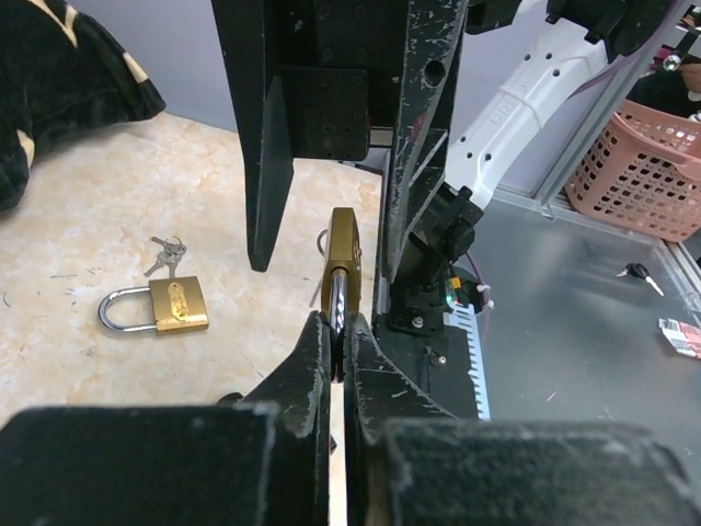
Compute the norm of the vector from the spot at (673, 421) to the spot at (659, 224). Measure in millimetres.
428 millimeters
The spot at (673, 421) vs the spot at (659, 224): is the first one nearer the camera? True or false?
True
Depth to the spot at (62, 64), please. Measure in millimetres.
558 millimeters
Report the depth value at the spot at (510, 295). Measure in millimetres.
659 millimeters
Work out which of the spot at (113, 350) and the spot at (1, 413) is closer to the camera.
The spot at (1, 413)
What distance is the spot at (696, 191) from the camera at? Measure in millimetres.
801 millimeters
